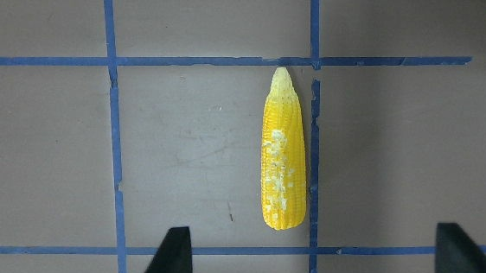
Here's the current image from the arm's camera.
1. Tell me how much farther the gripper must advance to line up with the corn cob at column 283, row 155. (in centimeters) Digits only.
28.0
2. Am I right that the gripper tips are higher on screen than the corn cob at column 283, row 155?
no
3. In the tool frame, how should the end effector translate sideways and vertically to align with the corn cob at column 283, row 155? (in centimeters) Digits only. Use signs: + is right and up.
[-1.0, -4.5]
